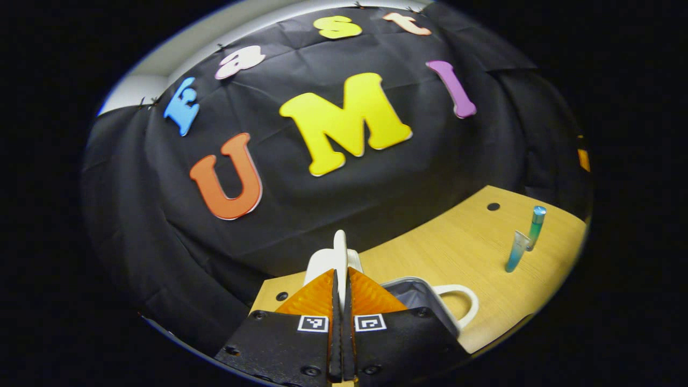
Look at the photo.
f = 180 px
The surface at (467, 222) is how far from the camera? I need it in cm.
About 46.4 centimetres

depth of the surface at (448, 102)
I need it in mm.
About 460 millimetres

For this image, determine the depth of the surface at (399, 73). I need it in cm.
About 42.0 centimetres

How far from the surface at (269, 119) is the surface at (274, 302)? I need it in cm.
About 67.7 centimetres

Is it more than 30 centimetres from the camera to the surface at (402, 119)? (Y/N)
Y

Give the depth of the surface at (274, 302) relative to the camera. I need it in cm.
About 42.1 centimetres

